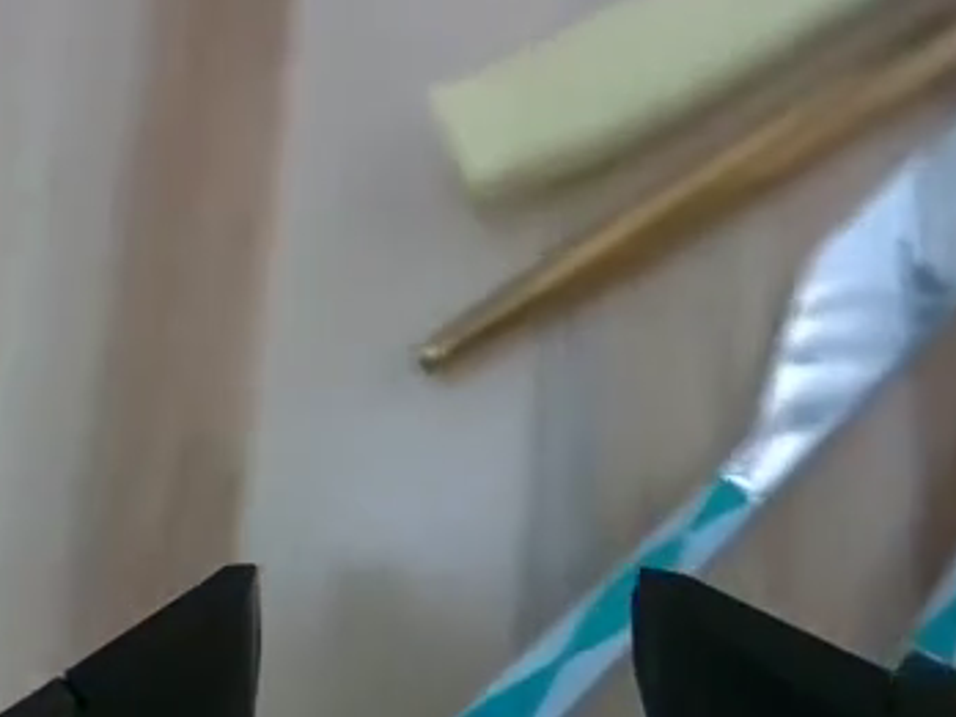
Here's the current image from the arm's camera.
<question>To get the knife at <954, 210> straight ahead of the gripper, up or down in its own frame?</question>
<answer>up</answer>
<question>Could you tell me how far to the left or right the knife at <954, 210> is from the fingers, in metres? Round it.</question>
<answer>0.07 metres to the right</answer>
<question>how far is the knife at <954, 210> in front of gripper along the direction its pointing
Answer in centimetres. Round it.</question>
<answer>~3 centimetres</answer>
